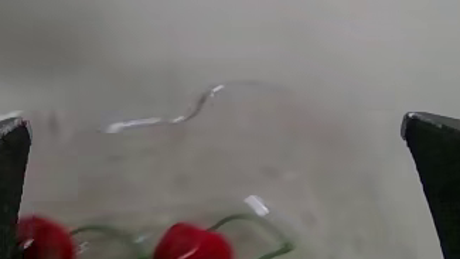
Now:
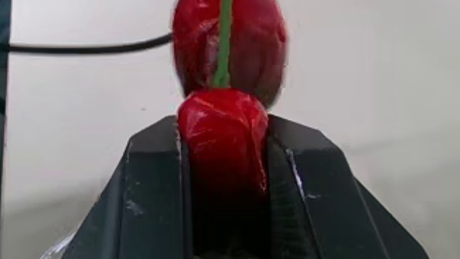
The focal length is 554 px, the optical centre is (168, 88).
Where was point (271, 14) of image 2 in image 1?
moved
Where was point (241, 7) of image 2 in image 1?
moved
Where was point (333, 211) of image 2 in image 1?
on the gripper
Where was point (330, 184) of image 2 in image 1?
on the gripper
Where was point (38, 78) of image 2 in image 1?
out of view
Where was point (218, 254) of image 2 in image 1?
on the gripper
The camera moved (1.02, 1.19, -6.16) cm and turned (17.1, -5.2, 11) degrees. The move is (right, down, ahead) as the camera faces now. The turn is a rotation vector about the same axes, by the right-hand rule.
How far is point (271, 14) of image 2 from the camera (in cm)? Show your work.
In image 1: it moved, so can't triangulate
Depth by eye ~ 10.2 cm
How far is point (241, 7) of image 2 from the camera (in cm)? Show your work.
In image 1: it moved, so can't triangulate
Depth by eye ~ 10.0 cm
